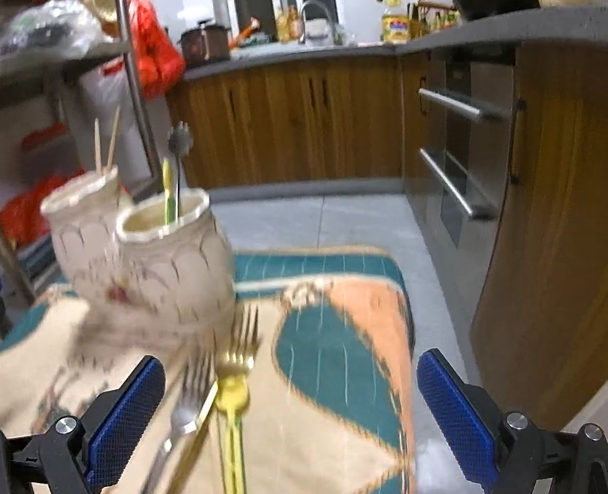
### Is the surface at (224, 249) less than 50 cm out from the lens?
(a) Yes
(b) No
(a)

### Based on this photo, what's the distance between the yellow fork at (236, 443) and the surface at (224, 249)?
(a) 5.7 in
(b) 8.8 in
(a)

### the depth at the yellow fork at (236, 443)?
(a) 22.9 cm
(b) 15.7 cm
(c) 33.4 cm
(b)

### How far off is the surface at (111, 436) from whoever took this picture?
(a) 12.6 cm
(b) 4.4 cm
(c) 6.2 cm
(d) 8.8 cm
(c)

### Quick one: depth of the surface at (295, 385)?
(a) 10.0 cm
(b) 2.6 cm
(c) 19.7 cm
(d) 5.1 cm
(c)

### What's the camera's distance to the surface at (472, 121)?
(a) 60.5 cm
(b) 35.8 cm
(a)

